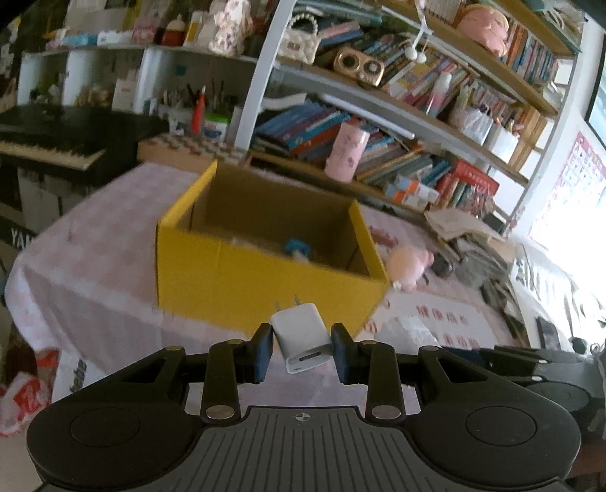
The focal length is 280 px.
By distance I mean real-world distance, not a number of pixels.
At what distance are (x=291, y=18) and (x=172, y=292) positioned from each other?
74.3 centimetres

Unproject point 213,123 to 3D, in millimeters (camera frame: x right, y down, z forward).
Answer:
(-282, -424, 770)

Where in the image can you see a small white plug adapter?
(301, 337)

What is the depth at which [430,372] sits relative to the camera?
76mm

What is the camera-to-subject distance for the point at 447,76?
0.628 m

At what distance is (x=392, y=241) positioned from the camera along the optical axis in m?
0.676

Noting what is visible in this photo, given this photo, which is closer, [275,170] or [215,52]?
[215,52]

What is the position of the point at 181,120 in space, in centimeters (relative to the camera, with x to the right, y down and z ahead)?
(-41.6, -47.6, 80.5)

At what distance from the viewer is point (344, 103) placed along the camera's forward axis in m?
0.706

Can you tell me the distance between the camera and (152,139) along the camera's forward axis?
2.010 ft

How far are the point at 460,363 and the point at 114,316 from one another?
346 mm

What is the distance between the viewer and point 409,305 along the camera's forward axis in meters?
0.481

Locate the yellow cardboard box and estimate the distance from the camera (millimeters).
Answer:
(242, 280), 272 millimeters

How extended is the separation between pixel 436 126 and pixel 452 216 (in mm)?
282

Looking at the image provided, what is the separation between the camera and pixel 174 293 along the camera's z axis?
284mm

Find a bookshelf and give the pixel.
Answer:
[379,125]

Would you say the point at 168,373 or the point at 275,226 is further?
the point at 275,226

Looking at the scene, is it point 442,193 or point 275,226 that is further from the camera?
point 442,193

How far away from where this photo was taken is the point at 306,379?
31.8 cm

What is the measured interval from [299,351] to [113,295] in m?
0.283
